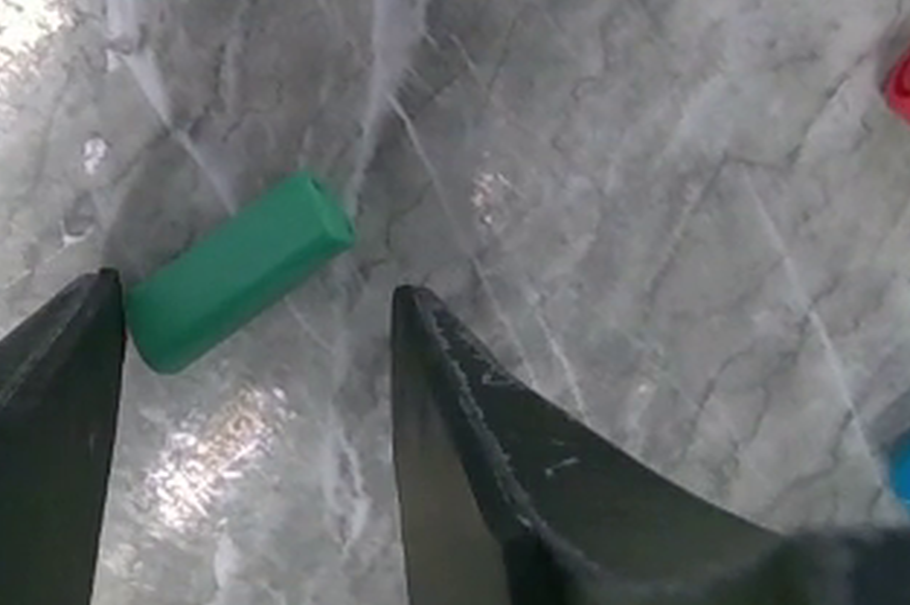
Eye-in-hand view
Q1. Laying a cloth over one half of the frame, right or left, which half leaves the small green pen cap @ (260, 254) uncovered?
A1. Right.

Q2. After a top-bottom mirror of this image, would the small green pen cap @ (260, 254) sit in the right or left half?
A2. Left.

